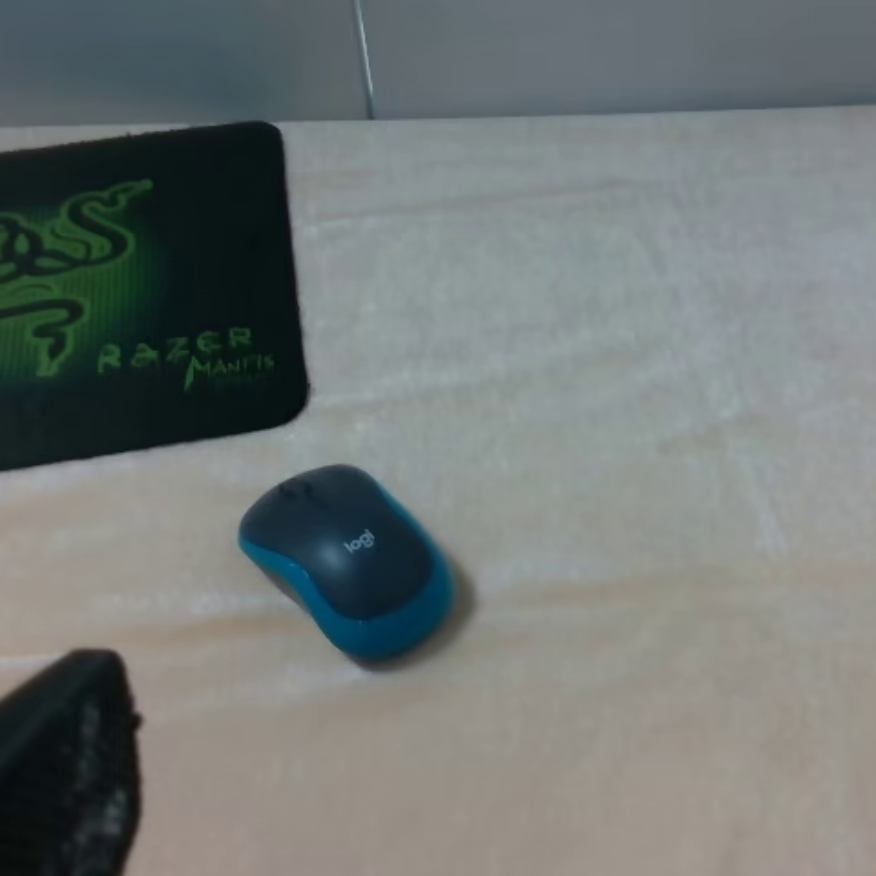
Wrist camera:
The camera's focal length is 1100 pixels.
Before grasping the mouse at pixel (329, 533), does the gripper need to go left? yes
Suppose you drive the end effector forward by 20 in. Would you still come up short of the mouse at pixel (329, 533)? no
